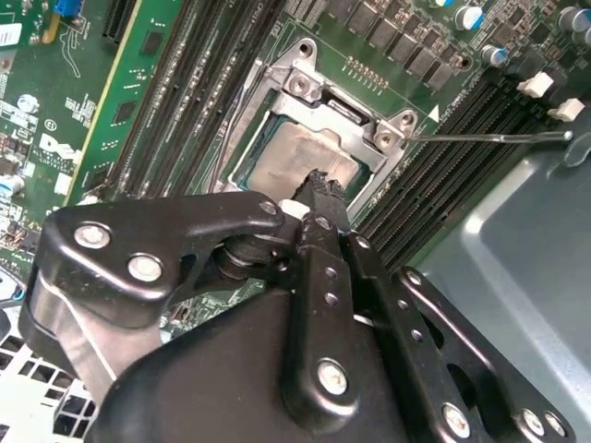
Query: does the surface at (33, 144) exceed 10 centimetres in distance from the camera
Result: Yes
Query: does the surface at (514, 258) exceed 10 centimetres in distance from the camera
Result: Yes
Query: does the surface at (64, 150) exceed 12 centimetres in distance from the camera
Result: Yes
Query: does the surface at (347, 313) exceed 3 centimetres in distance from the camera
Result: Yes
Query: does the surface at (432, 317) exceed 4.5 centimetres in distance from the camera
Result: Yes
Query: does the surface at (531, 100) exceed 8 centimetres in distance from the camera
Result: Yes
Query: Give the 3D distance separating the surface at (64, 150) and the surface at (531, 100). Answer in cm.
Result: 21.4
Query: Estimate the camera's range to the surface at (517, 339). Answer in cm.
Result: 14.5
